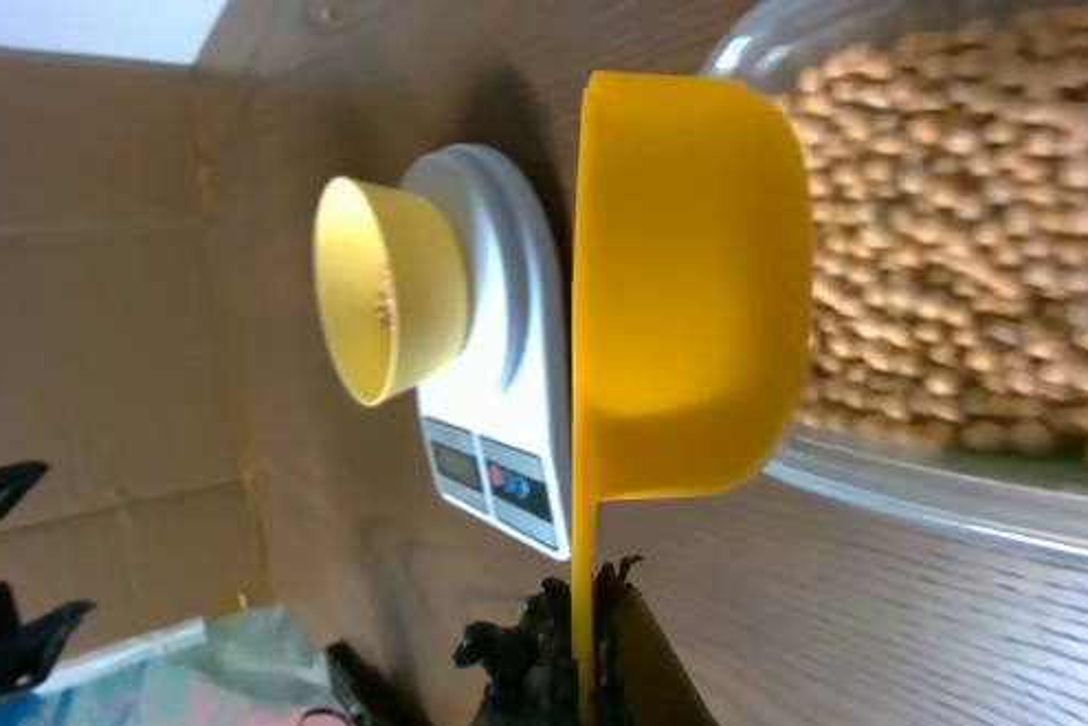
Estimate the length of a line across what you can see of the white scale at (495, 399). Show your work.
Actual size ≈ 21.5 cm
Edge pixels: (474, 147), (505, 531)
Apparent size = √((505 - 474)² + (531 - 147)²) = 385 px
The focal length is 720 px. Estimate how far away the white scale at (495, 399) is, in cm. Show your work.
Distance from the camera = focal length · actual size / apparent size = 720 · 21.5 / 385 = 40.2 cm
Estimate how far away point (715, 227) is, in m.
0.099
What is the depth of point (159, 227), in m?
1.008
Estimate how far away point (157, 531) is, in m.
1.042
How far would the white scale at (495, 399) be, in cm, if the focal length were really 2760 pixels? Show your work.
Distance from the camera = focal length · actual size / apparent size = 2760 · 21.5 / 385 = 154.1 cm
